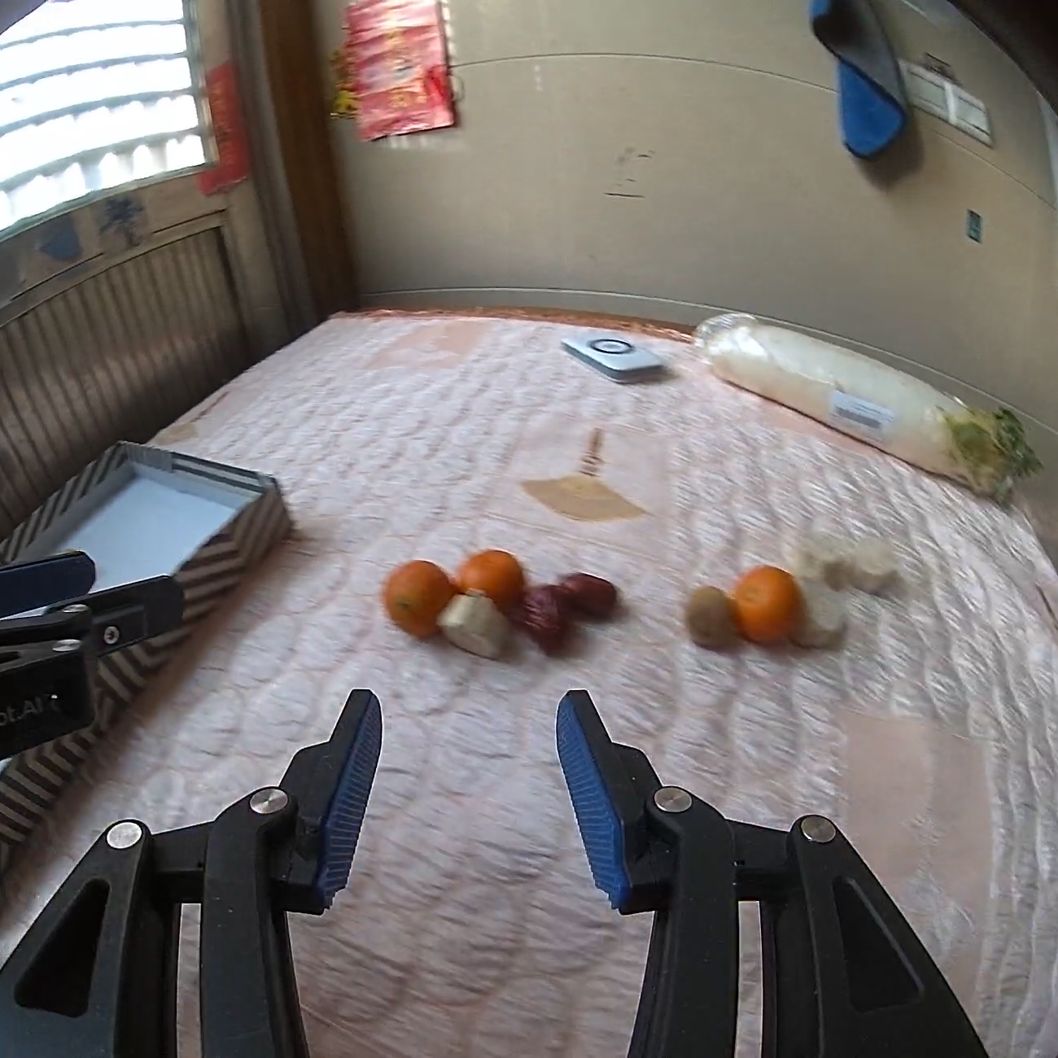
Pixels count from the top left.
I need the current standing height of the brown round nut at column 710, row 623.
about 2 cm
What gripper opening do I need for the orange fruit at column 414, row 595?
about 3 cm
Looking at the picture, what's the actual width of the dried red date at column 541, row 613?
about 2 cm
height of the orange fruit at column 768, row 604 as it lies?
about 3 cm
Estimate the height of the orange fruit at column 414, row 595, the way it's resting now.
about 3 cm
